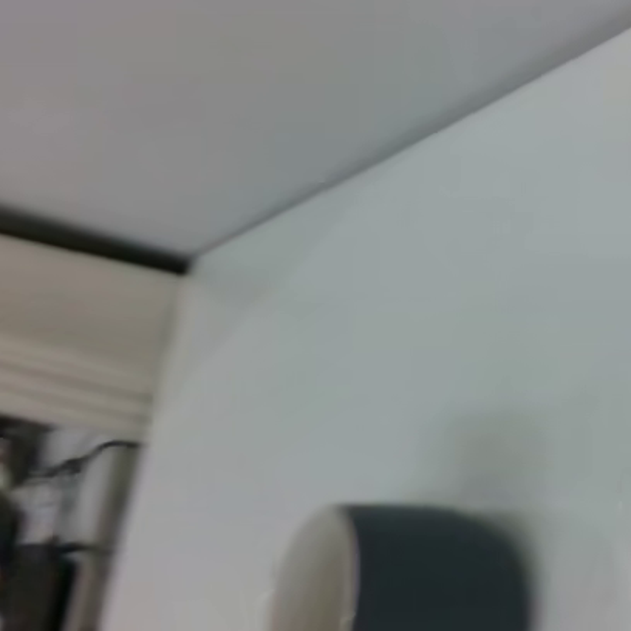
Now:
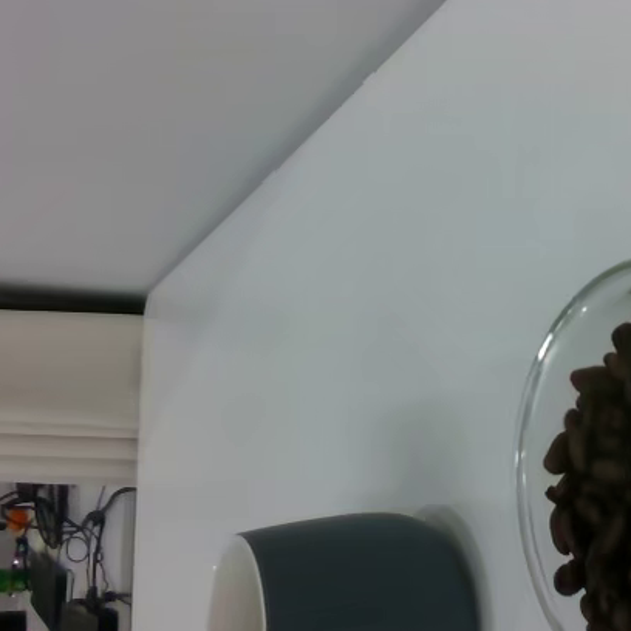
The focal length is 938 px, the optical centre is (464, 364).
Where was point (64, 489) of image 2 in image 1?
[39, 431]
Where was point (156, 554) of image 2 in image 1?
[159, 511]
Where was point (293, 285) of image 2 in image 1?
[365, 280]
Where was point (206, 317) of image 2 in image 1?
[257, 293]
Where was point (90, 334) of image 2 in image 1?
[127, 288]
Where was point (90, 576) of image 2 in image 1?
[55, 522]
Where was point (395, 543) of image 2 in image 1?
[466, 537]
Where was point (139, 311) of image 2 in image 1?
[181, 272]
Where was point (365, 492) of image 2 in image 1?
[419, 486]
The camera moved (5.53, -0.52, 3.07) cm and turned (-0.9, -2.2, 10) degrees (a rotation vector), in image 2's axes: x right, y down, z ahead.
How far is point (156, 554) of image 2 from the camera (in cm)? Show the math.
In image 1: (159, 511)
Lens distortion: small
With the camera's turn undone = (159, 511) rotated by (0.9, 2.2, -10) degrees = (227, 541)
Disparity in x = 227 - 156 = 71 px
Pixels from centre = 227 - 464 = -237 px
Depth = (focal length * move right - pixels from centre * move ahead) / disparity = (938 * 5.53 - (-237) * 3.07) / 71 = (5187.14 - (-727.59)) / 71 = 5914.73 / 71 = 83.3 cm
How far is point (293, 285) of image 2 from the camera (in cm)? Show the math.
In image 1: (365, 280)
Lens distortion: small
With the camera's turn undone = (365, 280) rotated by (0.9, 2.2, -10) degrees = (387, 281)
Disparity in x = 387 - 293 = 94 px
Pixels from centre = 387 - 464 = -77 px
Depth = (focal length * move right - pixels from centre * move ahead) / disparity = (938 * 5.53 - (-77) * 3.07) / 94 = (5187.14 - (-236.39)) / 94 = 5423.53 / 94 = 57.7 cm
